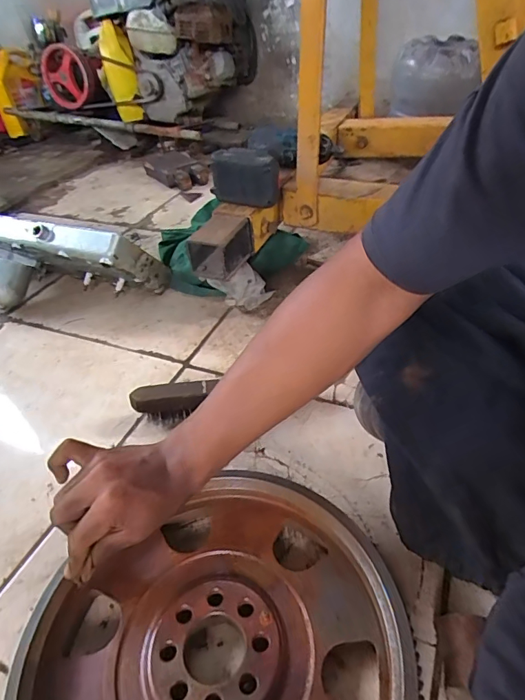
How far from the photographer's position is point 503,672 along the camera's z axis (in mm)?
283

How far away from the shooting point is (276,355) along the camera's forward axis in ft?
1.26

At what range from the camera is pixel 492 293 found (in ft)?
1.24

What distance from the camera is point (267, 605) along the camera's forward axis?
0.39 meters

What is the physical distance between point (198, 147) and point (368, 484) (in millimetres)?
1314

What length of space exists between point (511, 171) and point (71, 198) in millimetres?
1259

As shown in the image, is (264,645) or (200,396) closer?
(264,645)

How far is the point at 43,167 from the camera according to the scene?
55.59 inches

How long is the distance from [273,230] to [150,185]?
0.68 m

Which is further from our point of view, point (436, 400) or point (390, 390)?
point (390, 390)

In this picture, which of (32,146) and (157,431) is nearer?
(157,431)

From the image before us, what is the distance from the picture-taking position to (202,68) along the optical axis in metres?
1.30

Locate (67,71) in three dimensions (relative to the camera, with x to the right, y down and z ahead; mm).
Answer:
(-598, -852, 1352)

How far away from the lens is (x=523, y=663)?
0.931ft

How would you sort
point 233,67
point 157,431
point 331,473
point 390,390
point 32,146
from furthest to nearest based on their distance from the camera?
point 32,146
point 233,67
point 157,431
point 331,473
point 390,390

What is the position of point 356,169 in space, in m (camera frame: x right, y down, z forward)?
(0.261, -0.502, 1.226)

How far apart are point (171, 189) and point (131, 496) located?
1064 mm

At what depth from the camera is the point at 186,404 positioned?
0.56 metres

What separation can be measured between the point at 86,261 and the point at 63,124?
1083mm

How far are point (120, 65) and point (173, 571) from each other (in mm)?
1458

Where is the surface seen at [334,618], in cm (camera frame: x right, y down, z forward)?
(6.2, 23.1, 38.0)

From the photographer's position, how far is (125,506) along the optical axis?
0.37m

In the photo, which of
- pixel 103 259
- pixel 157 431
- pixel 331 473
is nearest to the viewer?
pixel 331 473
